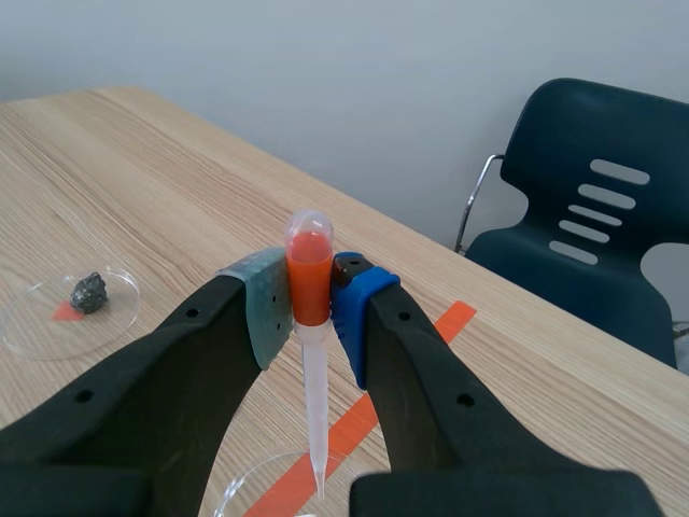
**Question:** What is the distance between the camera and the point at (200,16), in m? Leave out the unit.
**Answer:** 0.816

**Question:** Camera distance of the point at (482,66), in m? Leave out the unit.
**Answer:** 0.869

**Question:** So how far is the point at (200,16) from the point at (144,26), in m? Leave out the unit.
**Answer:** 0.115

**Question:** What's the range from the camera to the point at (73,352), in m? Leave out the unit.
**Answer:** 0.290

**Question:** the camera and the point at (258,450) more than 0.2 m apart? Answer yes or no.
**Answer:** Yes

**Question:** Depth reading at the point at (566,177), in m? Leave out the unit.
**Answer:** 0.874

